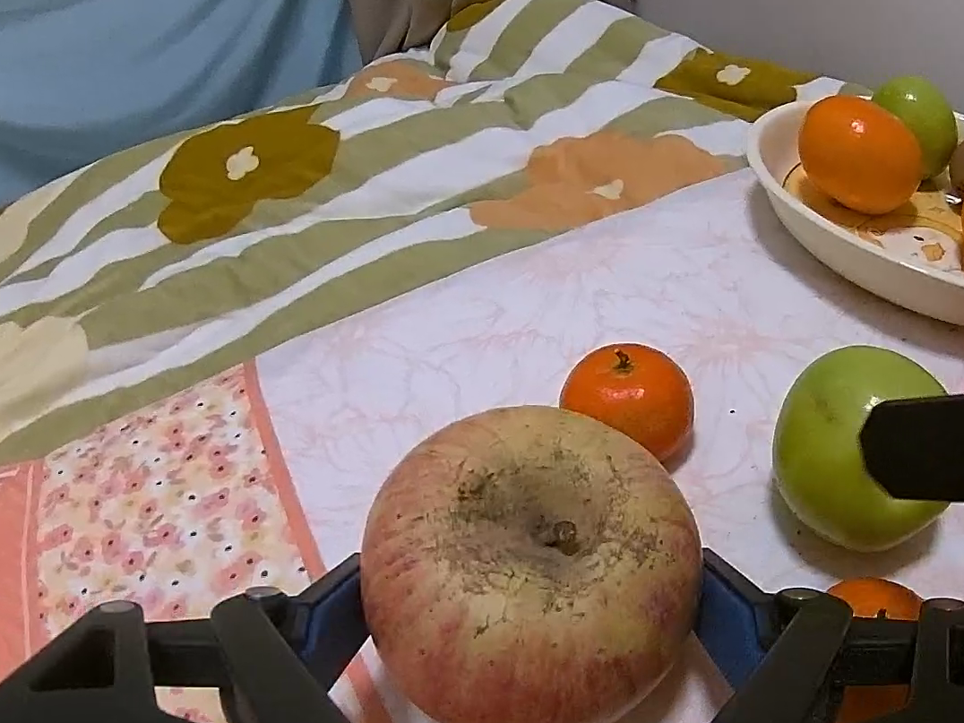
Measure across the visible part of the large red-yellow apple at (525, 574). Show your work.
True size: about 6.3 cm
Edges: (361, 582), (702, 567)
Apparent size = sqrt((702 - 361)^2 + (582 - 567)^2) = 341 px
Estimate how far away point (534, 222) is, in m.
0.641
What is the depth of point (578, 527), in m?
0.121
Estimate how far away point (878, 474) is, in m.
0.115
